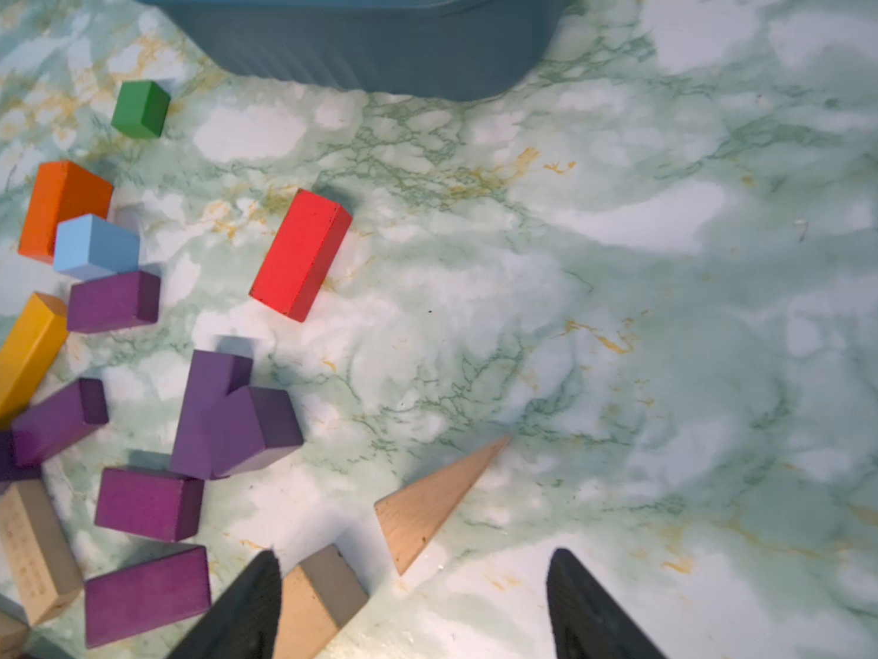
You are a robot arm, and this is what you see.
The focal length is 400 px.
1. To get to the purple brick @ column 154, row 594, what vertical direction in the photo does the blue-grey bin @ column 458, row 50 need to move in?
down
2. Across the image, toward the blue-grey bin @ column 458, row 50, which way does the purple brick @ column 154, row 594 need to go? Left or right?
right
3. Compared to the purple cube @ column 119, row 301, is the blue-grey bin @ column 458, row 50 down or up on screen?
up
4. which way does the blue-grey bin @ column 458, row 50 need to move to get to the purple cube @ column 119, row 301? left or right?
left
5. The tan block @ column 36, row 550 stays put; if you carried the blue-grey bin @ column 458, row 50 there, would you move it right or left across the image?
left
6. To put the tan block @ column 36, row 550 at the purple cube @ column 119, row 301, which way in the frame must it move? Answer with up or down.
up
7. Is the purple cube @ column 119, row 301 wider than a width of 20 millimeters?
yes
